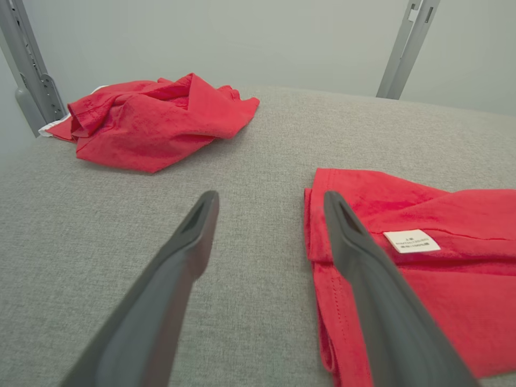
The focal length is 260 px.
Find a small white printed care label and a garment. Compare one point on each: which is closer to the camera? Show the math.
Small white printed care label: at (411, 241), depth ≈ 17.7 cm
Garment: at (142, 122), depth ≈ 22.2 cm
Compare the depths: 17.7 < 22.2
Closer to the camera: small white printed care label
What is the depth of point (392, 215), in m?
0.211
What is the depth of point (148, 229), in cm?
20.3
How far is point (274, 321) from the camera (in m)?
0.166
